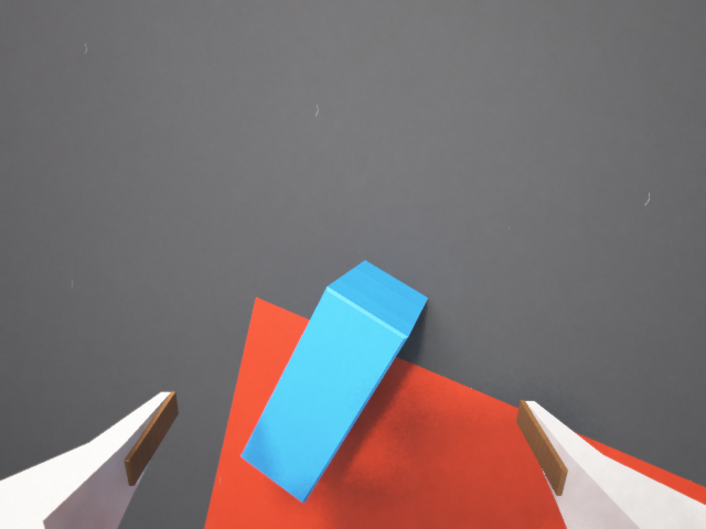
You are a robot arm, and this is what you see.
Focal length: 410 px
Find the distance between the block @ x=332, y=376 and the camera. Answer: 166 mm
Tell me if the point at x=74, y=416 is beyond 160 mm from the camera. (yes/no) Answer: yes
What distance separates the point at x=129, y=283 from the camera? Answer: 264 mm
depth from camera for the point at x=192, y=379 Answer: 264 mm
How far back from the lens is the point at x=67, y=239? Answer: 273 mm
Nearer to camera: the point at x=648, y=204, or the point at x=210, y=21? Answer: the point at x=648, y=204
